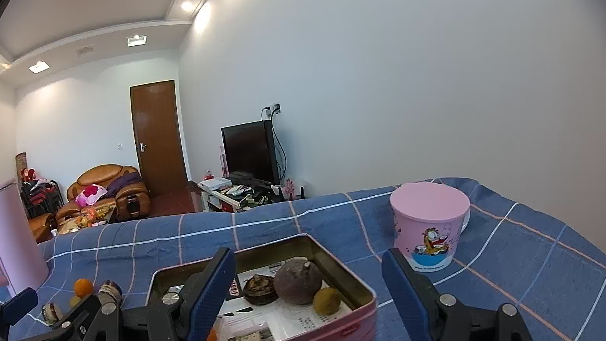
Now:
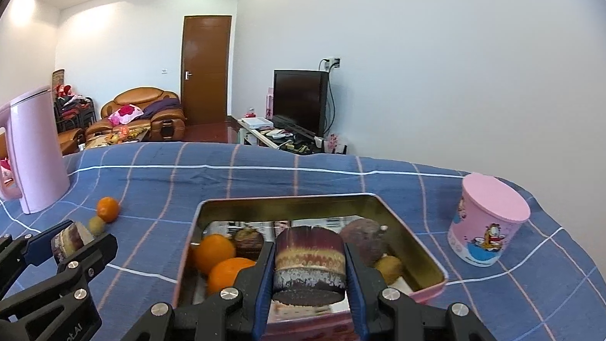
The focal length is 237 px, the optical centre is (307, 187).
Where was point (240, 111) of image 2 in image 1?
[199, 175]
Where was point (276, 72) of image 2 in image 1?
[223, 129]
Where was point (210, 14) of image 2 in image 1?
[153, 81]
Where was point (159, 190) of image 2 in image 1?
[123, 267]
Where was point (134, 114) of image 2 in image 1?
[98, 194]
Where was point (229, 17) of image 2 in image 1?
[172, 82]
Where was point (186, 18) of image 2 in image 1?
[131, 89]
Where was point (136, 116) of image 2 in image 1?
[101, 195]
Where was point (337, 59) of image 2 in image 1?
[277, 105]
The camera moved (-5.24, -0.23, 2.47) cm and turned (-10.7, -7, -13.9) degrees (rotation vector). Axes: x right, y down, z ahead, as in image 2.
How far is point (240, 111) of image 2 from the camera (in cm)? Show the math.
Same point in image 1: (199, 175)
Lens distortion: too large to triangulate
Depth ≈ 356.6 cm
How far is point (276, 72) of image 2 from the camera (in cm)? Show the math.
Same point in image 1: (223, 129)
Lens distortion: too large to triangulate
Depth ≈ 191.3 cm
